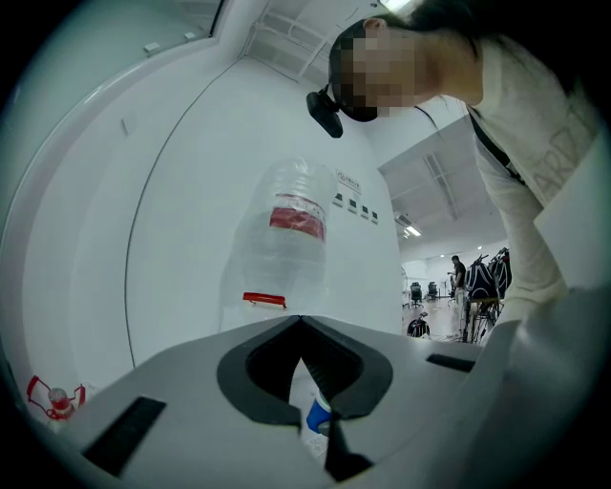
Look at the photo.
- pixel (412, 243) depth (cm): 533.3
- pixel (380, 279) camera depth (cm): 99.2
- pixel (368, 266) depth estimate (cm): 92.6
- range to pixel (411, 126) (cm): 111.0
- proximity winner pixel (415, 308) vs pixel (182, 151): pixel (182, 151)
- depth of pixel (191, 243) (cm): 41.8
